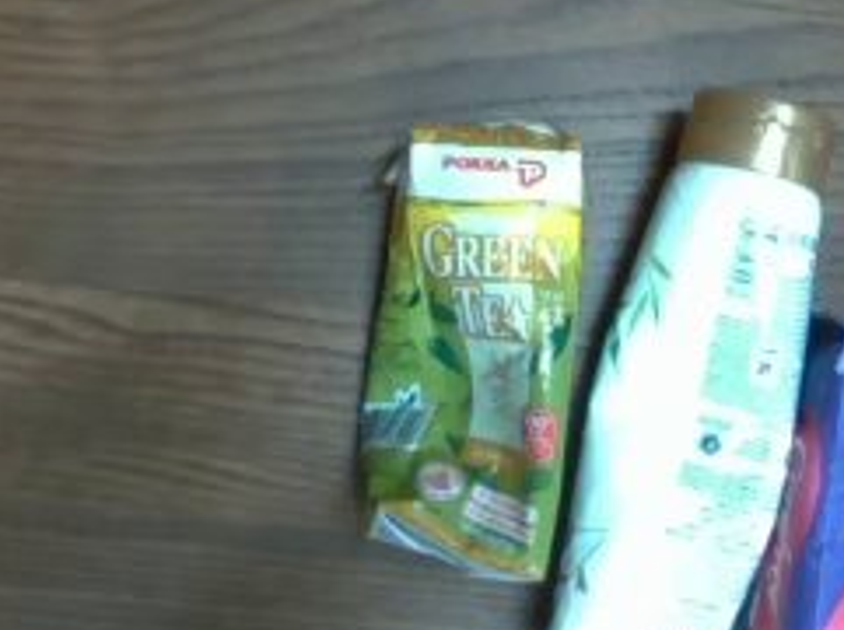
(1) Tell me the actual length of the green packet at pixel (474, 351). Measure in m. Answer in JSON.
Solution: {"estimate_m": 0.129}
